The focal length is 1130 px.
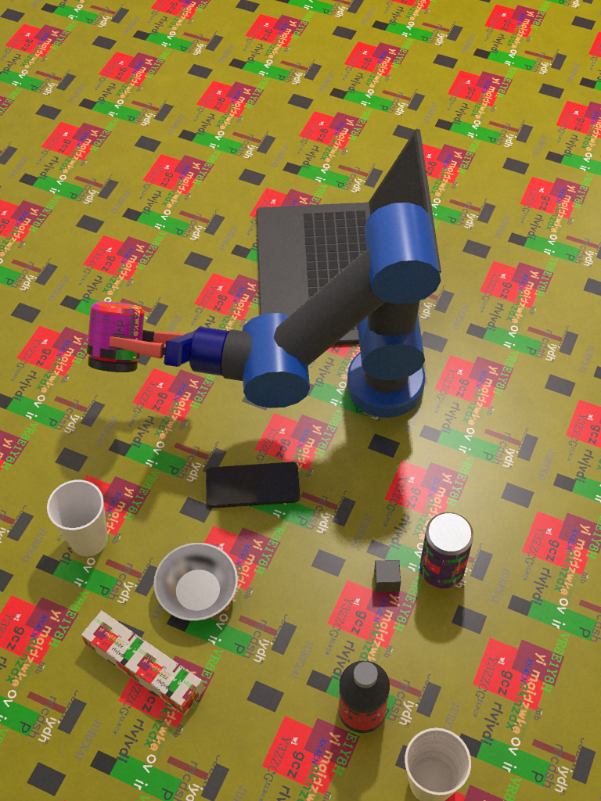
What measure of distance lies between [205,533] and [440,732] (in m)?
0.471

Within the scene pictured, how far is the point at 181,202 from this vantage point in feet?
6.758

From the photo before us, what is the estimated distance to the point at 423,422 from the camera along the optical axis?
70.65 inches

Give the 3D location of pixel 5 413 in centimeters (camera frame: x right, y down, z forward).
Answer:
(-47.6, 2.1, 181.7)

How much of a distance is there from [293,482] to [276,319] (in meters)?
0.267

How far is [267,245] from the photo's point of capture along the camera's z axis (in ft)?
6.512

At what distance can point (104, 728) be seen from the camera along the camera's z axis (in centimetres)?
153.7

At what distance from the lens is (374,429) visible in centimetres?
178.9

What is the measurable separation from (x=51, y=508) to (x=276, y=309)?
53.5 cm

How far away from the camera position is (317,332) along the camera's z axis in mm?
1575

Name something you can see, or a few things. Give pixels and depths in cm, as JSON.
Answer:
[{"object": "bowl", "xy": [196, 581], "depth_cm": 164.8}, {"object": "box", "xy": [143, 662], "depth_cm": 154.6}]

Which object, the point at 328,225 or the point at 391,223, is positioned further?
the point at 328,225

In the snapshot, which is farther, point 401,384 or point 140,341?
point 401,384

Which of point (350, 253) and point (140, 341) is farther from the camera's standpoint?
point (350, 253)

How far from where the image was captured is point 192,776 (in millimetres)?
1501

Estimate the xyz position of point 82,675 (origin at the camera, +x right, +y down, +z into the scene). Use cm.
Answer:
(-30.5, 38.5, 157.8)

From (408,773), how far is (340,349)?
28.73 inches

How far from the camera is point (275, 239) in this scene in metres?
1.991
